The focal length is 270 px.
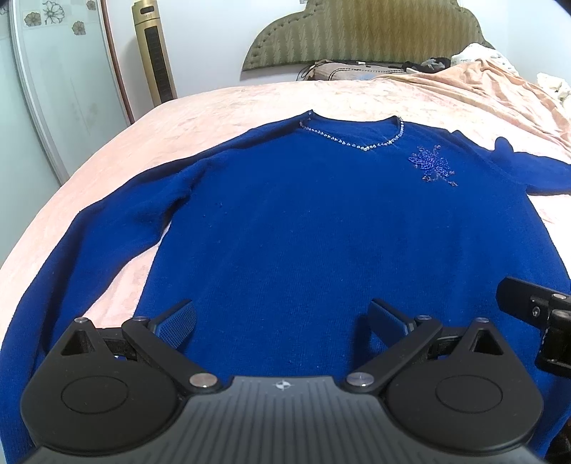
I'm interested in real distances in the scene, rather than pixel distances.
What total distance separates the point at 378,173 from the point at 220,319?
22.4 centimetres

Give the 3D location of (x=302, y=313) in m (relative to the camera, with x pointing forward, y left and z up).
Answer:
(0.157, -0.013, -0.047)

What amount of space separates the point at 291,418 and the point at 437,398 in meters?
0.04

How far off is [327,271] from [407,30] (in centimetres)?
181.1

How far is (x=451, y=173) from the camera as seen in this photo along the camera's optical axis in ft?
0.88

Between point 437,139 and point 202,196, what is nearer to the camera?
point 202,196

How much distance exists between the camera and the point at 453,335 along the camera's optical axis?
81 mm

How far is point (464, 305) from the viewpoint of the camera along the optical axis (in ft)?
0.47

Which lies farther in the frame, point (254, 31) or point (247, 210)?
point (254, 31)

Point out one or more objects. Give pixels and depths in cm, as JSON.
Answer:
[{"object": "blue sweater", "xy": [321, 228], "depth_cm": 21.5}, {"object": "gold tower fan", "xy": [153, 53], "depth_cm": 94.8}]

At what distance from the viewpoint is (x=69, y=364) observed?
0.05m

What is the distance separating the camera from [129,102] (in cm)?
129.3

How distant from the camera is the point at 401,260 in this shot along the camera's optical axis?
7.13 inches

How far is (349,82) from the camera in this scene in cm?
67.0

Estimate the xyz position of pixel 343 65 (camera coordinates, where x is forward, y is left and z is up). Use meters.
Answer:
(1.149, -0.326, 0.881)

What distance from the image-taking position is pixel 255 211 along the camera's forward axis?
238mm

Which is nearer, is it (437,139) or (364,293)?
(364,293)

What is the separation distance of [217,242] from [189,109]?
521mm
